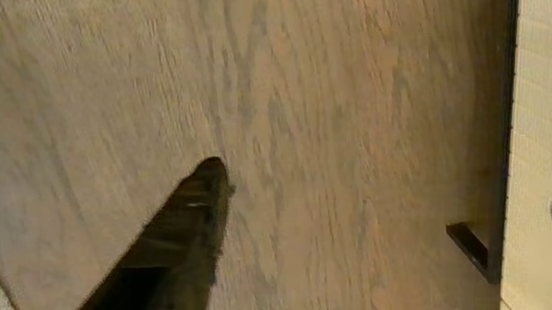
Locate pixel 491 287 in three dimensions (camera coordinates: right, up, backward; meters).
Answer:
(0.269, -0.165, -0.626)

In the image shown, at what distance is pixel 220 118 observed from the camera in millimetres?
487

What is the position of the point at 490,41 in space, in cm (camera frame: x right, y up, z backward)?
(20.6, 10.9, -50.3)

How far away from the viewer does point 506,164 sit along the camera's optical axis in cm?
42.2

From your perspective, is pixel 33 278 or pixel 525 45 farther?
pixel 33 278

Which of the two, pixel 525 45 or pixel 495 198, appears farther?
pixel 495 198

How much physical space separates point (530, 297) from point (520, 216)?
71 mm

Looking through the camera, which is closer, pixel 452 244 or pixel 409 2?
pixel 409 2

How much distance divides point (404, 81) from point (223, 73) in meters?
0.169

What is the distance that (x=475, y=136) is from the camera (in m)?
0.542

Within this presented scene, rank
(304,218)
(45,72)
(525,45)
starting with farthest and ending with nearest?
1. (304,218)
2. (45,72)
3. (525,45)

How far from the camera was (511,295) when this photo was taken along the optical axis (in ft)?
1.475

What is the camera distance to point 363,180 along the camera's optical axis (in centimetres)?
53.7

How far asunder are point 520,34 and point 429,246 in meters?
0.285

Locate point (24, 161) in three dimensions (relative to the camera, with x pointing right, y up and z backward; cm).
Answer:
(-20.6, -0.7, -47.0)

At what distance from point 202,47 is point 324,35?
104 mm

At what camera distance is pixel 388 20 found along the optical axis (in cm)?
48.1

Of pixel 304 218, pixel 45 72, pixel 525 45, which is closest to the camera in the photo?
pixel 525 45

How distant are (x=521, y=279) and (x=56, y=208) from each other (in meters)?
0.410

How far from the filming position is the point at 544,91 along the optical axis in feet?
1.157

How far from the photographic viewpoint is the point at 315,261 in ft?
1.843

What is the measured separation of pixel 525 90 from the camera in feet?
1.237

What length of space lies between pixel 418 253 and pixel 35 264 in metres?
0.388
